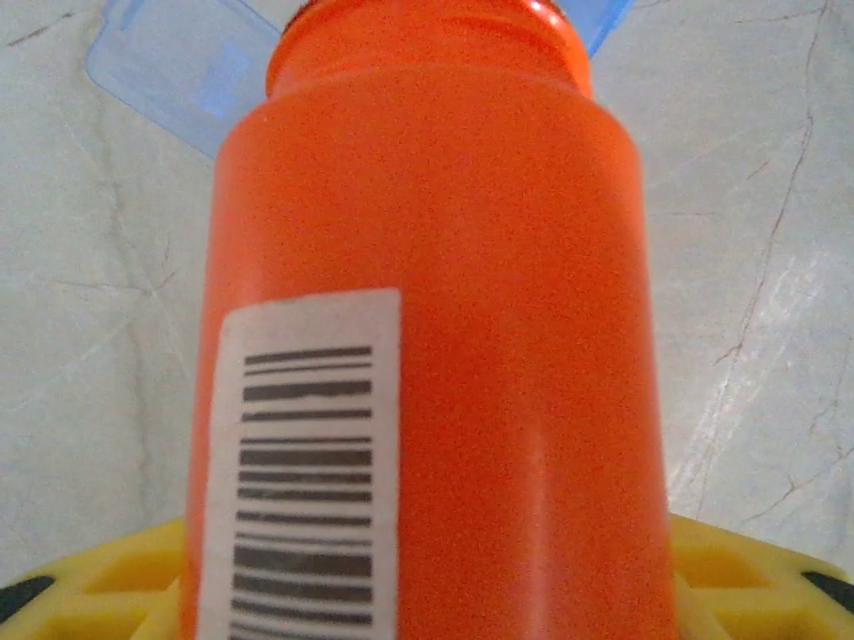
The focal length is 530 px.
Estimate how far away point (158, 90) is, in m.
0.13
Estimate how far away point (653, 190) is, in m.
0.13
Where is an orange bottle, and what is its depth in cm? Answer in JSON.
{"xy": [429, 450], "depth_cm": 4.6}
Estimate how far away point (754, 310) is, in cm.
13.2
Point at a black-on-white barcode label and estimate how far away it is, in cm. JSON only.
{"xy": [300, 506], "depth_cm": 4.8}
